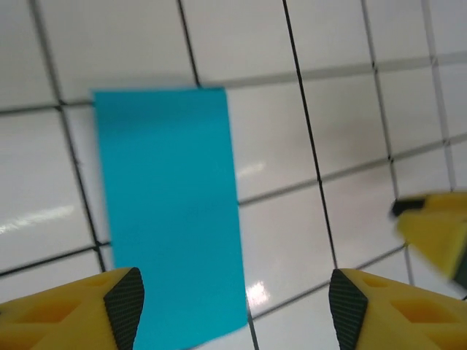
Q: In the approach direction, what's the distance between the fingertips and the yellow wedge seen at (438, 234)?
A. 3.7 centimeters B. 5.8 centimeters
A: B. 5.8 centimeters
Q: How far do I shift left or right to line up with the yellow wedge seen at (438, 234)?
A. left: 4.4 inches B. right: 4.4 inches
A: B. right: 4.4 inches
